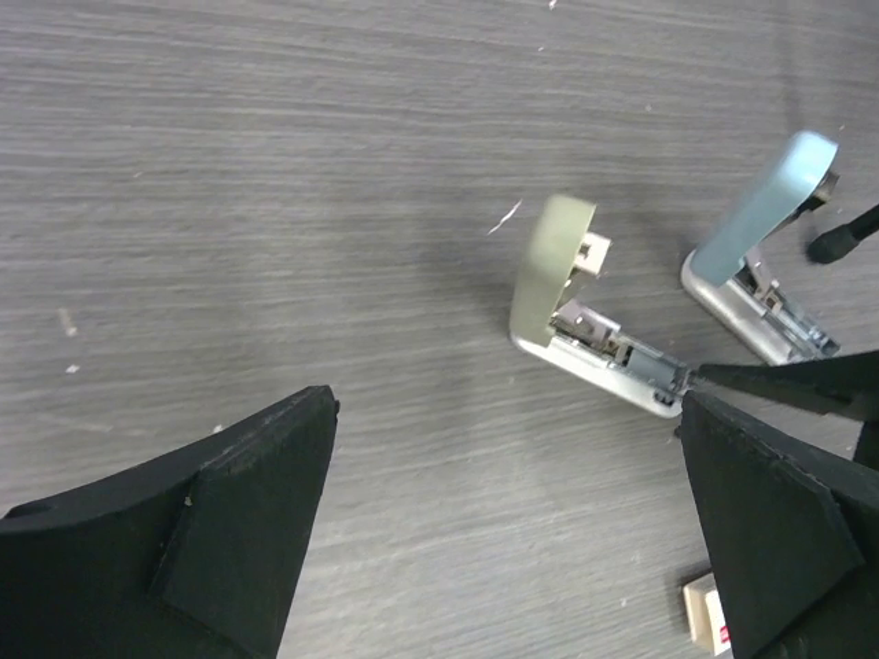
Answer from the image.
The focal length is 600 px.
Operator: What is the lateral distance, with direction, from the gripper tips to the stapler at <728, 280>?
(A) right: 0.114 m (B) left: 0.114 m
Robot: A
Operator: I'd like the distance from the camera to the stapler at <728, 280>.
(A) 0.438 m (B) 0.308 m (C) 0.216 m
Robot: B
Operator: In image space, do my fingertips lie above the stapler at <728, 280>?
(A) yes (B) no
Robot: B
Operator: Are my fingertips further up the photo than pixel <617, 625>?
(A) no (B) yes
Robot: B
